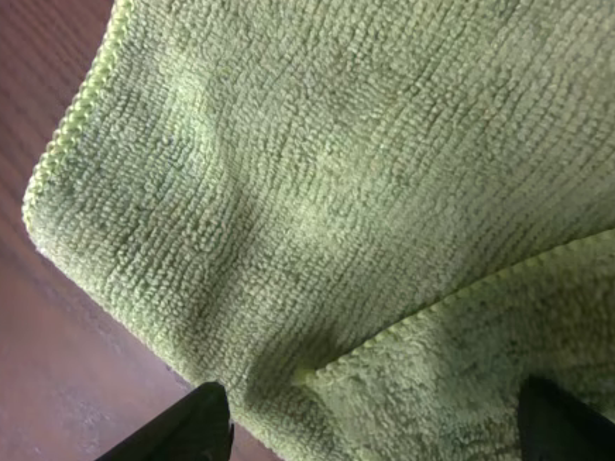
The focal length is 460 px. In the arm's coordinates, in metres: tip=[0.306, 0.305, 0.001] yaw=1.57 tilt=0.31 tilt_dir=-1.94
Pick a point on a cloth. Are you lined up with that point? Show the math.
Cloth: at (401, 200)
Spot straight below the gripper: (372, 401)
Error right in the picture ~ 0.006 m
Error up in the picture ~ 0.045 m
Picture right, in the arm's axes = (cos(yaw), sin(yaw)) = (cos(1.57), sin(1.57)) = (0.001, 1.000)
Picture up, in the arm's axes = (-sin(yaw), cos(yaw)) = (-1.000, 0.001)
Move = error right * picture right + error up * picture up = 0.006 * (0.001, 1.000) + 0.045 * (-1.000, 0.001) = (-0.045, 0.006) m
Target = tip + move = (0.306, 0.305) + (-0.045, 0.006) = (0.261, 0.311) m
Distance to move = sqrt((-0.045)**2 + 0.006**2) = 0.045 m
Lined up (within 0.02 m)? 0.045 >= 0.02, so no
